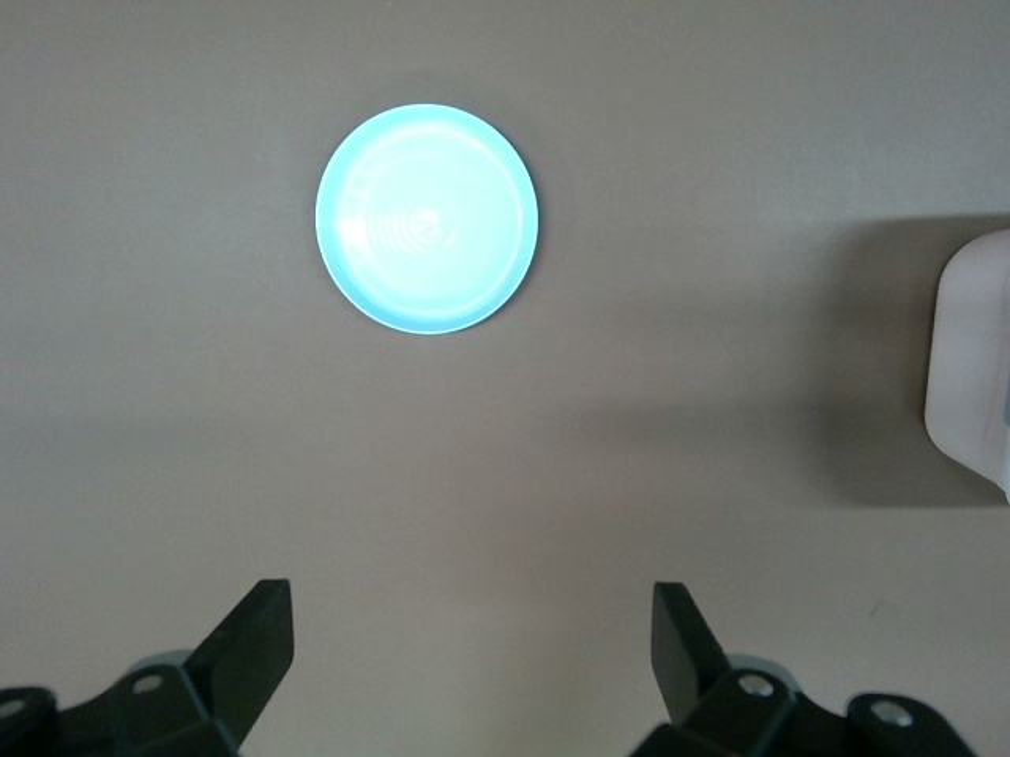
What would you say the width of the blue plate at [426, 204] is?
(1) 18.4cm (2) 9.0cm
1
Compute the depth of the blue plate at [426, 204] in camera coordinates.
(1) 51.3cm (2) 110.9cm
1
